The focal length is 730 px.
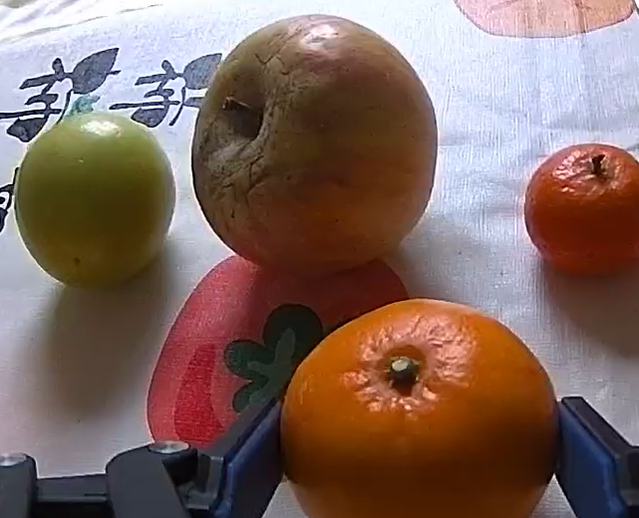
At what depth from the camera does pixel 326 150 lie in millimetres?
181

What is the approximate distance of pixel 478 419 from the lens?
0.115 metres

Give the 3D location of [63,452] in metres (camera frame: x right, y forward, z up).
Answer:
(-0.077, 0.207, -0.057)

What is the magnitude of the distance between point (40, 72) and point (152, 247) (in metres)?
0.191

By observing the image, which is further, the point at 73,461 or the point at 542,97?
the point at 542,97

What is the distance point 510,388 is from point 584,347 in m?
0.079

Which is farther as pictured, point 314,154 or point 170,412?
point 170,412

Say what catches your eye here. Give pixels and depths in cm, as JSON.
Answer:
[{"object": "green apple", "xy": [95, 199], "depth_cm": 22.2}, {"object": "small mandarin", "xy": [593, 209], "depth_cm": 18.7}, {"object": "large wrinkled apple", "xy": [316, 144], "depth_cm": 18.1}]

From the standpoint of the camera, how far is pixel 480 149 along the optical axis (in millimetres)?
249

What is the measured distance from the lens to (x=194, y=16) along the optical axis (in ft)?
1.207

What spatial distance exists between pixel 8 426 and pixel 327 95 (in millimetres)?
143

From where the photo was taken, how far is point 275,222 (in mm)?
189

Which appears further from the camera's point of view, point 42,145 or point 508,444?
point 42,145

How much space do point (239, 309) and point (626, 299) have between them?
4.52 inches

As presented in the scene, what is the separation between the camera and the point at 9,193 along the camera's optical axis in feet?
0.991

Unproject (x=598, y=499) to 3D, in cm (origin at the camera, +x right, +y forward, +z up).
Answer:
(4.0, 9.9, -3.6)

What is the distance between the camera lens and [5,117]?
0.349m

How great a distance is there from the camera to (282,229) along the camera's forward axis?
0.623ft
